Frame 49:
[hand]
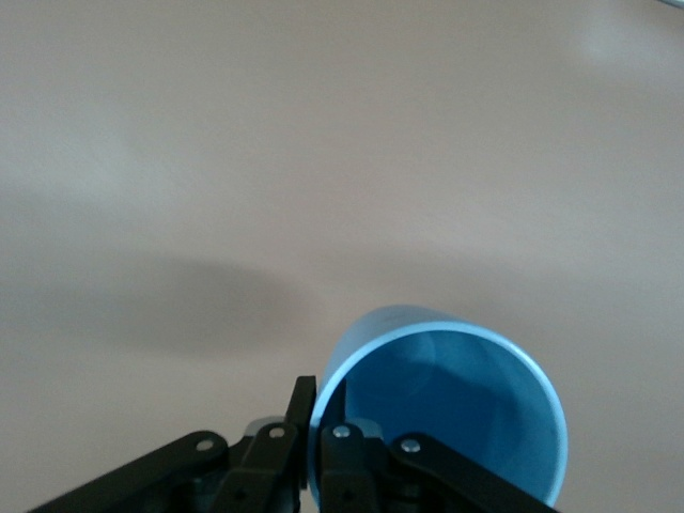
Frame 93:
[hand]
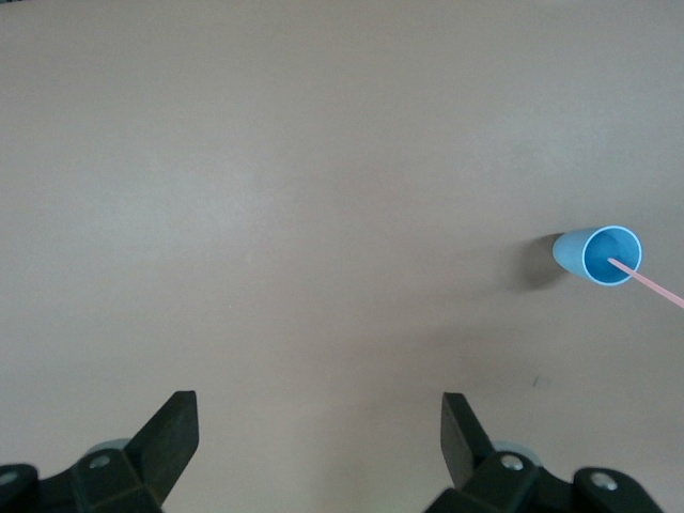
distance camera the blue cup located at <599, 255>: 60 cm
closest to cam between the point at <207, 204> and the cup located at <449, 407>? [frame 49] the cup located at <449, 407>
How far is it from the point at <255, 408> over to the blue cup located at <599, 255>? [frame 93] 57 cm
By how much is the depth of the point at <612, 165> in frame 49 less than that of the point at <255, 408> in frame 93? 30 cm
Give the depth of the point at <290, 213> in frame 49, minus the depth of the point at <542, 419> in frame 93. -33 cm
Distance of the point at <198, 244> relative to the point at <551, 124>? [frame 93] 56 cm
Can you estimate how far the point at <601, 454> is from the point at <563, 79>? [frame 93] 59 cm
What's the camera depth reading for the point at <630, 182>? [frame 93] 62 cm
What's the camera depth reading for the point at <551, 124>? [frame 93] 61 cm
